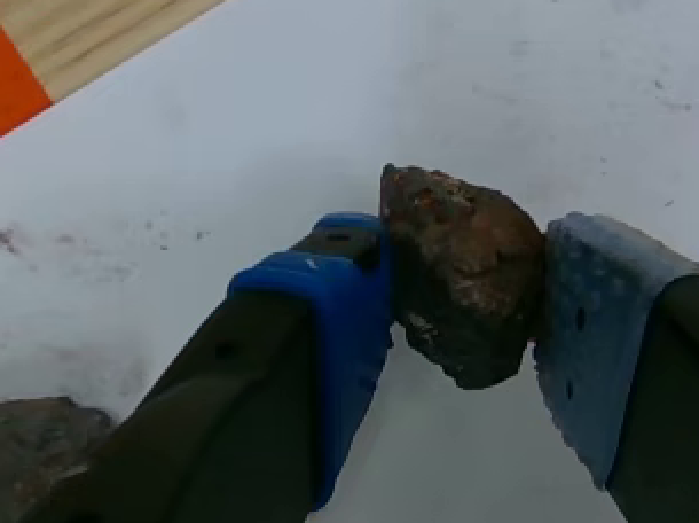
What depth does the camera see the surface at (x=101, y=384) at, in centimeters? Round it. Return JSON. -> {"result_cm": 14}
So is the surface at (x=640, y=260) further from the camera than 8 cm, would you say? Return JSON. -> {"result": true}
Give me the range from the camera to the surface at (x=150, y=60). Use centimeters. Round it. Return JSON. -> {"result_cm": 12}
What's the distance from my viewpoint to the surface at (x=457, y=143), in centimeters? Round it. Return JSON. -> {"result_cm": 12}
